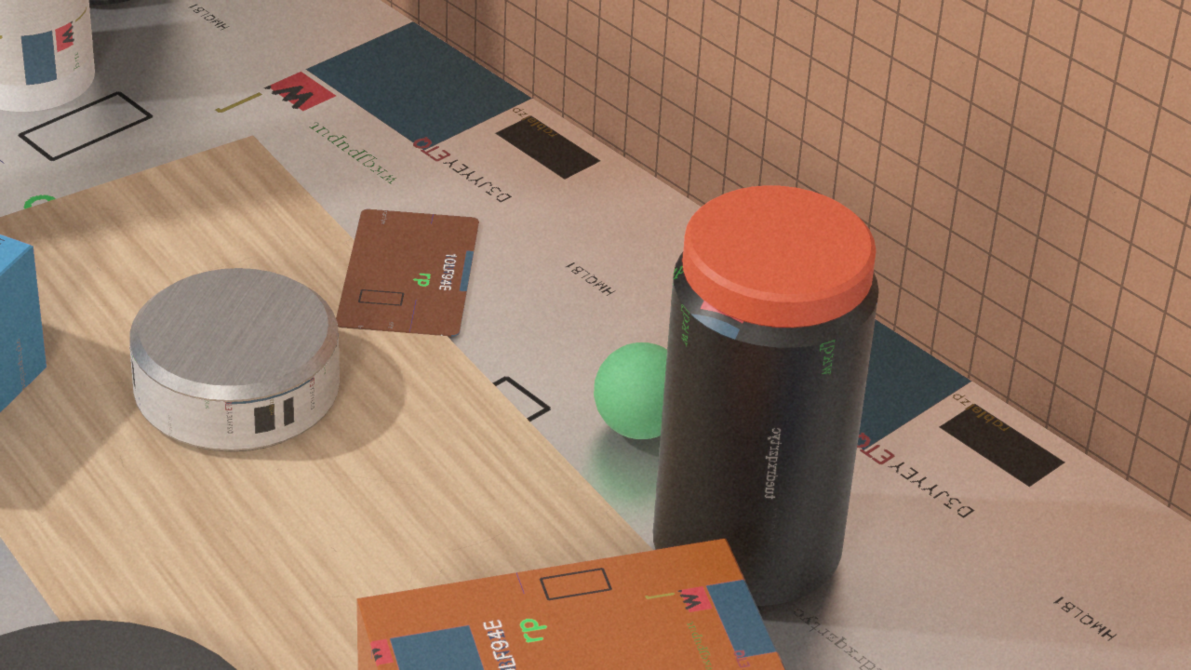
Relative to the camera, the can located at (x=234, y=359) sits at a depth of 107.4 cm.
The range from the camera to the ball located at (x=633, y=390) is 107.6 cm.
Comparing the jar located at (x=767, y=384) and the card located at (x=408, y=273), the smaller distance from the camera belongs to the jar.
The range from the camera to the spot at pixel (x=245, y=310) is 109.9 cm.
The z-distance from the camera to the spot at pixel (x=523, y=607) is 92.4 cm.
